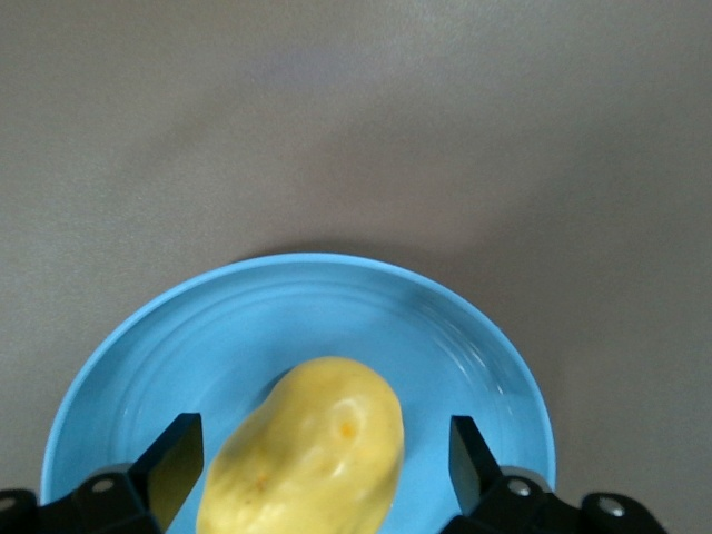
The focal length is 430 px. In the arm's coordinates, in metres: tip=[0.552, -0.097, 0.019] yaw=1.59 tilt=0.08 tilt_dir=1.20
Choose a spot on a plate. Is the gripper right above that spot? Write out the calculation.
Plate: at (206, 349)
Going straight down, the gripper lands at: (330, 425)
Gap right in the image ≈ -0.050 m
Gap up in the image ≈ 0.025 m
Image right, in the arm's axes = (cos(yaw), sin(yaw)) = (cos(1.59), sin(1.59)) = (-0.019, 1.000)
Image up, in the arm's axes = (-sin(yaw), cos(yaw)) = (-1.000, -0.019)
Move = gap right × image right + gap up × image up = -0.050 × (-0.019, 1.000) + 0.025 × (-1.000, -0.019) = (-0.024, -0.050) m
New position = tip + move = (0.552, -0.097) + (-0.024, -0.050) = (0.528, -0.147) m
Length of the move = √((-0.024)² + (-0.050)²) = 0.055 m
Lined up (within 0.02 m)? 0.055 ≥ 0.02, so no
